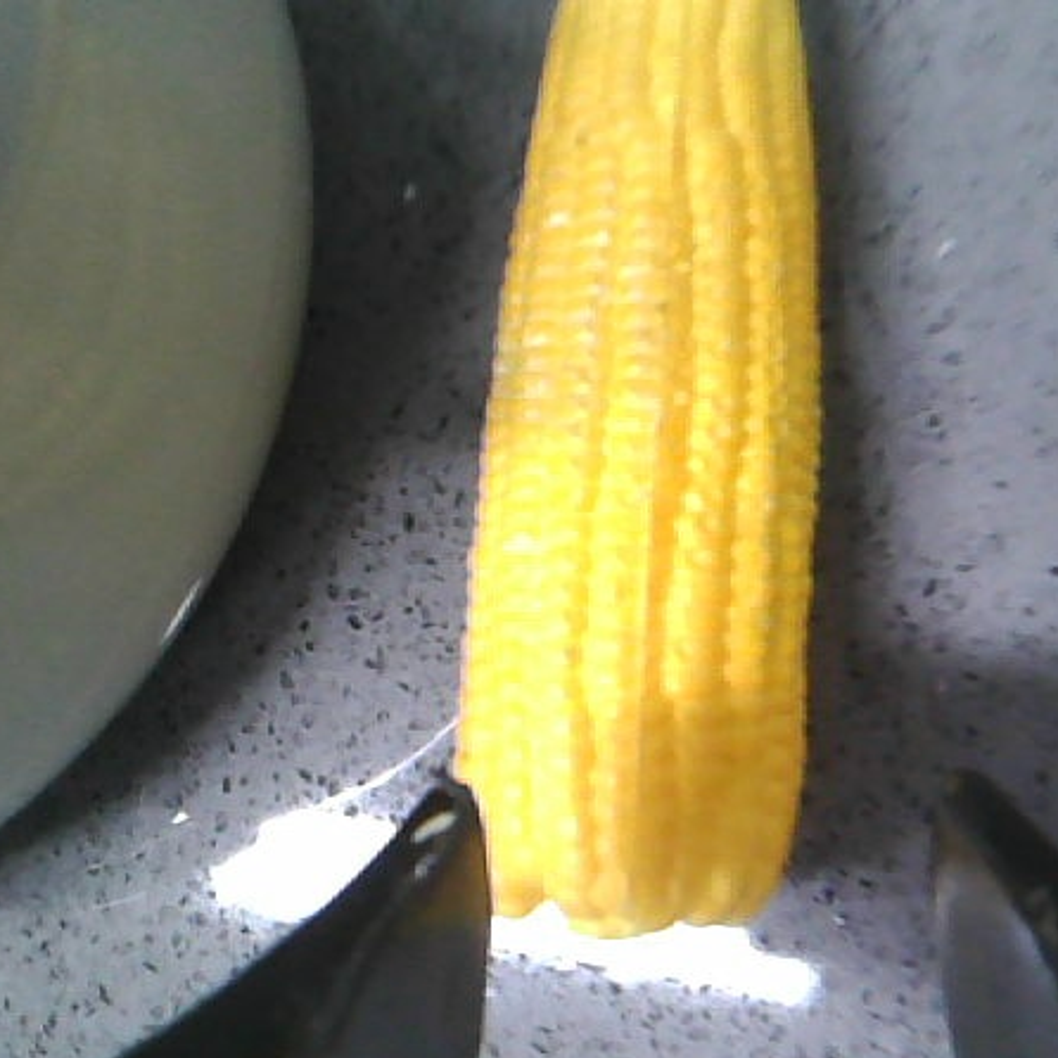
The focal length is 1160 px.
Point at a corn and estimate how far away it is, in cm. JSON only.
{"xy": [641, 580], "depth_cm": 14.4}
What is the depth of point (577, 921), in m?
0.15
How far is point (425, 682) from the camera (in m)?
0.20
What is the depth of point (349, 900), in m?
0.09
